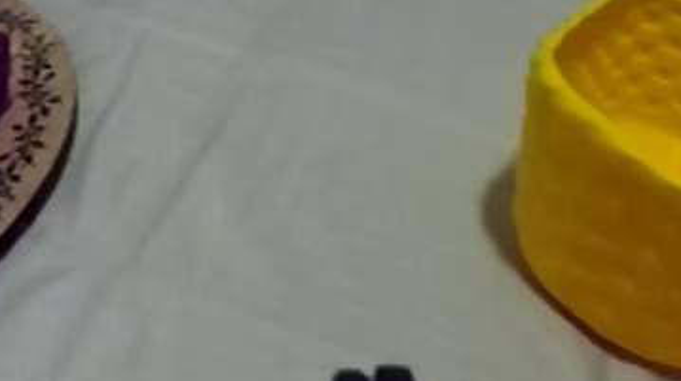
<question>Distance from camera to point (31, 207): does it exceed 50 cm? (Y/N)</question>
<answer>N</answer>
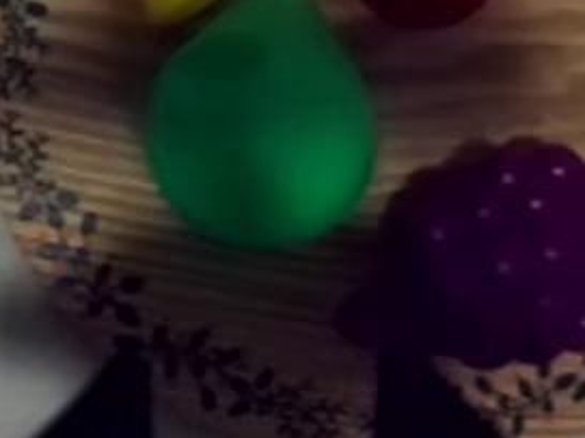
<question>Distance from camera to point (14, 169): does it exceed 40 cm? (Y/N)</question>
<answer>N</answer>
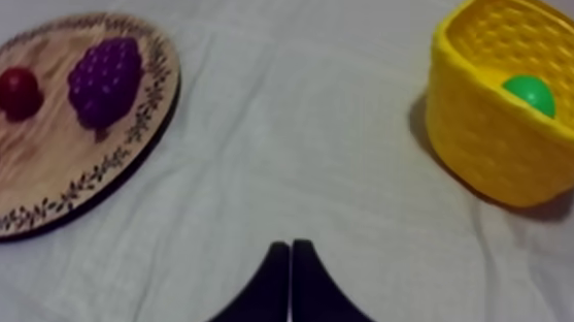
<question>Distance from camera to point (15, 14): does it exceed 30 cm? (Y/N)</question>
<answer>Y</answer>
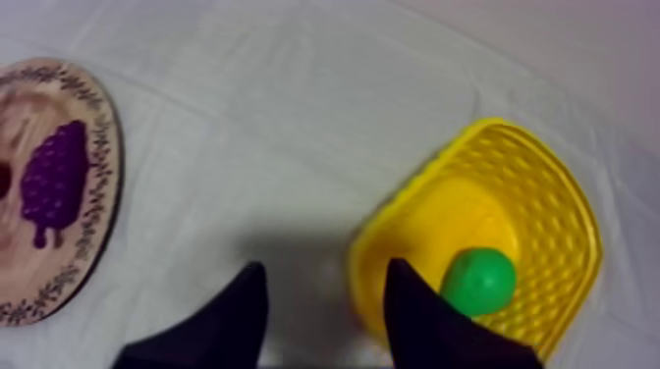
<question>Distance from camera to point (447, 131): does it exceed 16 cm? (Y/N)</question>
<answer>Y</answer>
